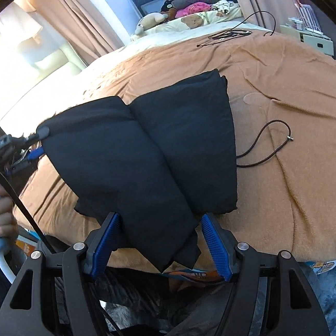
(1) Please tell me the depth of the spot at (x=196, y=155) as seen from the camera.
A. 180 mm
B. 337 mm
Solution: A
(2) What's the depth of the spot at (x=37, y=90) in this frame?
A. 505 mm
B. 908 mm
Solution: B
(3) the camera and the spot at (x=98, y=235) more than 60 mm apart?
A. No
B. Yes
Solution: B
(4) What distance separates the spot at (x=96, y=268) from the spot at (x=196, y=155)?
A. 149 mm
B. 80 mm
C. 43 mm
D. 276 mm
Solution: A
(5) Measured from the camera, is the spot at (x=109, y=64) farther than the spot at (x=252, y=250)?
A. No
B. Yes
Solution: B
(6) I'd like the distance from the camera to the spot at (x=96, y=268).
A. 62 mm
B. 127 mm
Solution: A
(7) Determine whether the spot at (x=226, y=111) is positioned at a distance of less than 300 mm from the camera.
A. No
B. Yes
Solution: B
